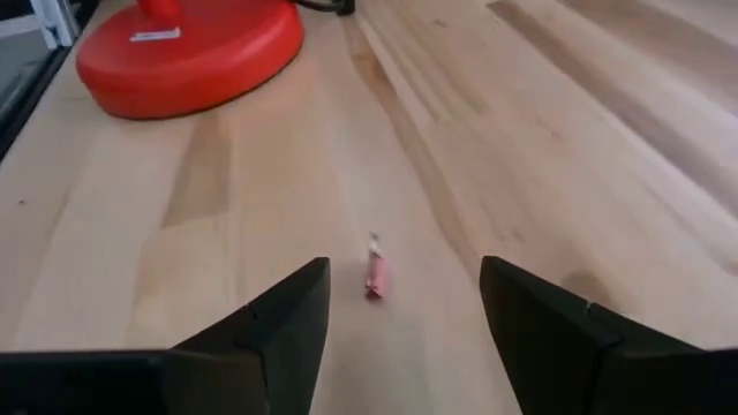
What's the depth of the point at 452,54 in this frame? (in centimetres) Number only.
22.3

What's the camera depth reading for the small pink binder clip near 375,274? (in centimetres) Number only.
13.2

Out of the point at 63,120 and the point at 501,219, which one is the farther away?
point at 63,120

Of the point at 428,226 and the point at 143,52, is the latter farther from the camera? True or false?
true

